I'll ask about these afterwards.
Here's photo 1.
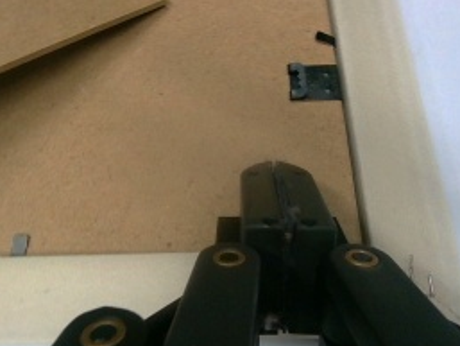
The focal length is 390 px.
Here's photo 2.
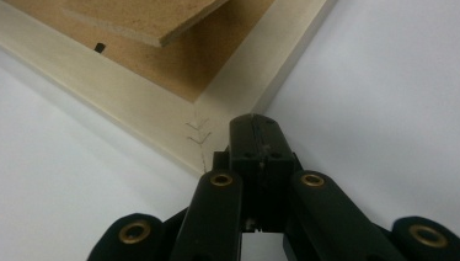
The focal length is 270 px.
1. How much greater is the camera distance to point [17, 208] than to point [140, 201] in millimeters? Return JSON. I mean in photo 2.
{"estimate_mm": 23}
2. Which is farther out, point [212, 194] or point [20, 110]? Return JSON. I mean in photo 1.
{"estimate": "point [20, 110]"}
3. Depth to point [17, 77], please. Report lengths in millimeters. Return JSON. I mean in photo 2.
{"estimate_mm": 158}
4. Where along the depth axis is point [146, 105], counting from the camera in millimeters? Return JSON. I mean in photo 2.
{"estimate_mm": 131}
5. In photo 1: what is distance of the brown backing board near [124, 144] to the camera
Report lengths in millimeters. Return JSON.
{"estimate_mm": 141}
